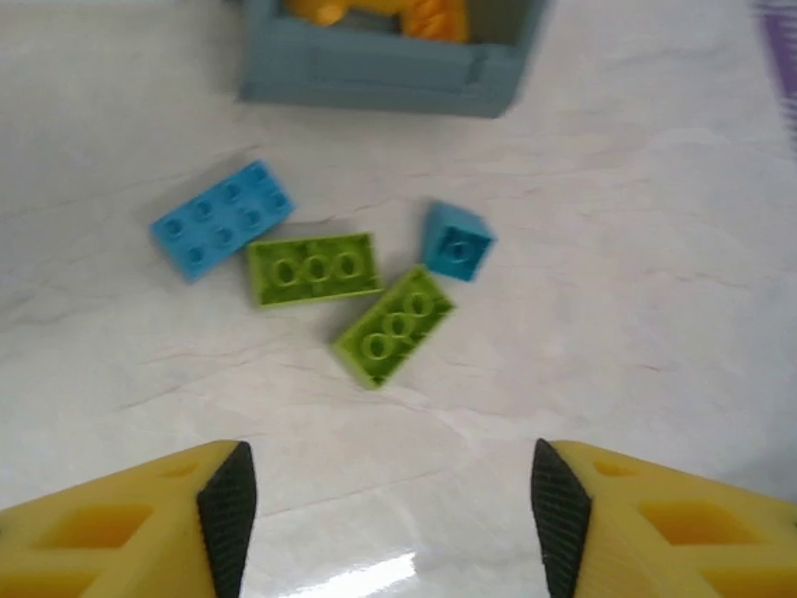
[request] Hey, the place where the grey bin located at (384,67) is: how would the long blue brick located at (221,218) have to move to get there, in the camera's left/right, up/down and forward/back?
[reply] 7.7 centimeters to the right, 7.6 centimeters up and 1.2 centimeters forward
[request] Is the green brick located at (313,267) over 2 centimeters across? Write 1 for yes and 0 for no.
[reply] 1
[request] Seen from the wrist camera, is moving the green brick located at (313,267) toward the small blue brick located at (455,240) a move to the right or to the left?
[reply] right
[request] To reach the small blue brick located at (455,240) in this image, which way should the grey bin located at (384,67) go vertically?
[reply] down
[request] The green brick located at (313,267) doesn't move. Which direction in the frame, up or down, does the grey bin located at (384,67) have to travel to reach it?
[reply] down
